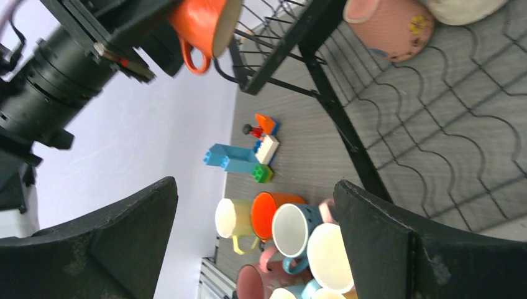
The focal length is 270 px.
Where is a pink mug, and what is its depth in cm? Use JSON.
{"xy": [390, 23], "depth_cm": 33.1}
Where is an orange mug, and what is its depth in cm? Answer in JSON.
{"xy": [268, 202], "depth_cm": 52.0}
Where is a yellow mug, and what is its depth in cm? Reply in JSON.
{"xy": [233, 208], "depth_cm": 55.0}
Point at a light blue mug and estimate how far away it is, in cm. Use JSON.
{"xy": [297, 218], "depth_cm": 43.3}
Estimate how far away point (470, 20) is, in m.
0.318
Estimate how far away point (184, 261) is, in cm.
84.0
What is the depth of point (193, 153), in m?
0.848
